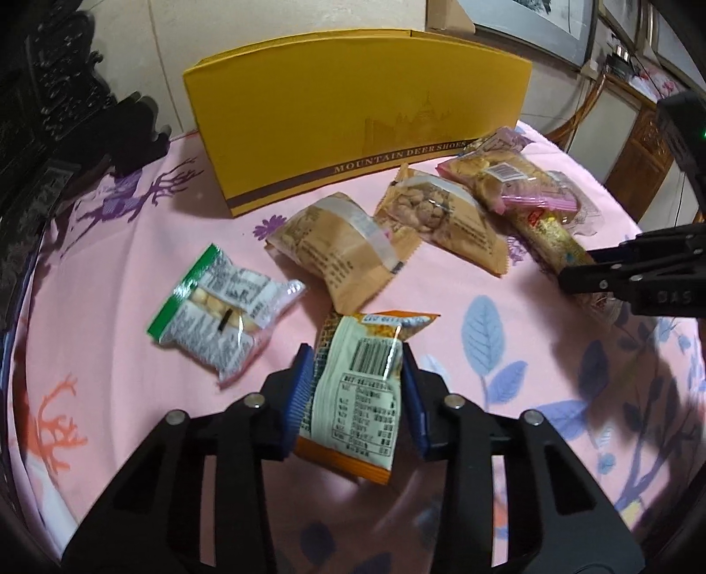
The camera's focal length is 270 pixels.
The orange snack pack at pixel [358, 393] lies at a distance from the spot at pixel [172, 112] of about 490 mm.
Looking at the yellow box at pixel [353, 119] and the orange snack pack at pixel [358, 393], the camera sits closer to the orange snack pack.
The spot at pixel [220, 176] lies at roughly 165 mm from the camera.
